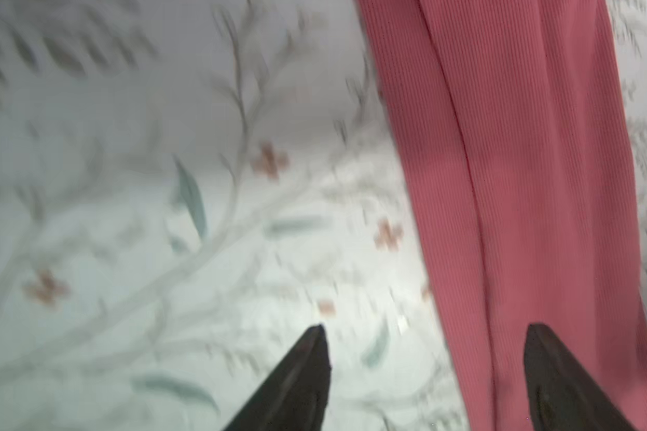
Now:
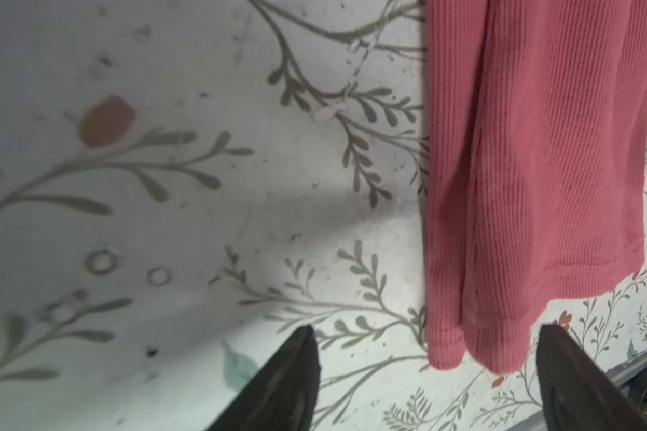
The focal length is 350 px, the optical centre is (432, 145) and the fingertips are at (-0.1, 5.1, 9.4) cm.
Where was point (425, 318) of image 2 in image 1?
out of view
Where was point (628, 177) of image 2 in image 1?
[638, 374]
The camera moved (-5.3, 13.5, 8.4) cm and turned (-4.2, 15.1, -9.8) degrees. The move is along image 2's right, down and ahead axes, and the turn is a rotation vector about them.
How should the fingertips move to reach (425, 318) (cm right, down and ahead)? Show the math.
In image 1: out of view, so can't triangulate
Depth ≈ 14.2 cm
Right of the camera ≈ -0.3 cm
Down from the camera ≈ 6.6 cm
Offset = (right, down, depth) - fingertips = (-0.3, 6.6, 14.2) - (-0.1, 5.1, 9.4) = (-0.2, 1.5, 4.8) cm
Between the fingers? no
